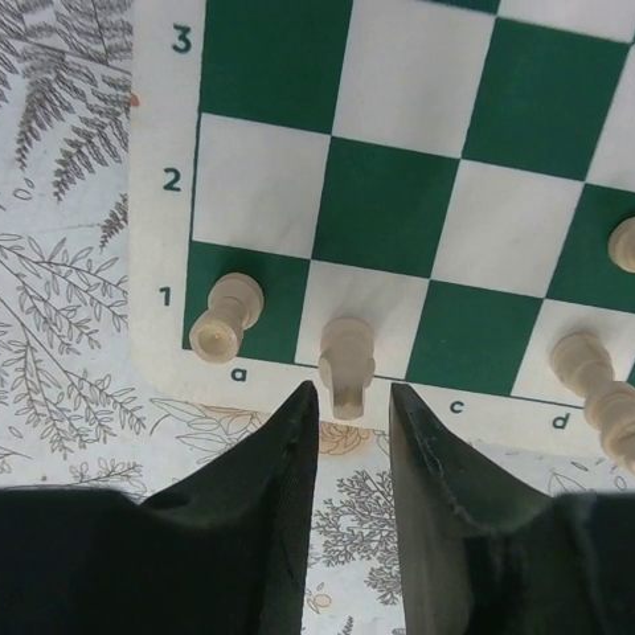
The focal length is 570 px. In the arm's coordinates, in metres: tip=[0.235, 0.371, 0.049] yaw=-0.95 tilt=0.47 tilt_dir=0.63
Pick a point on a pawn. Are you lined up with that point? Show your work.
Pawn: at (218, 330)
Where the gripper would land: (356, 364)
Error right in the picture ≈ -0.037 m
Error up in the picture ≈ 0.014 m
Picture right, in the arm's axes = (cos(yaw), sin(yaw)) = (cos(-0.95), sin(-0.95)) = (0.582, -0.813)
Picture up, in the arm's axes = (-sin(yaw), cos(yaw)) = (0.813, 0.582)
Move = error right × picture right + error up × picture up = -0.037 × (0.582, -0.813) + 0.014 × (0.813, 0.582) = (-0.010, 0.038) m
Goal = tip + move = (0.235, 0.371) + (-0.010, 0.038) = (0.225, 0.409) m
Distance to move = √((-0.010)² + 0.038²) = 0.039 m
Lined up (within 0.02 m)? 0.039 ≥ 0.02, so no
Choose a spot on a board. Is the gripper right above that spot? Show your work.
Board: at (401, 152)
Where the gripper would land: (356, 364)
Error right in the picture ≈ 0.012 m
Error up in the picture ≈ 0.056 m
Picture right, in the arm's axes = (cos(yaw), sin(yaw)) = (cos(-0.95), sin(-0.95)) = (0.582, -0.813)
Picture up, in the arm's axes = (-sin(yaw), cos(yaw)) = (0.813, 0.582)
Move = error right × picture right + error up × picture up = 0.012 × (0.582, -0.813) + 0.056 × (0.813, 0.582) = (0.053, 0.023) m
Goal = tip + move = (0.235, 0.371) + (0.053, 0.023) = (0.288, 0.394) m
Distance to move = √(0.053² + 0.023²) = 0.058 m
Lined up (within 0.02 m)? 0.058 ≥ 0.02, so no
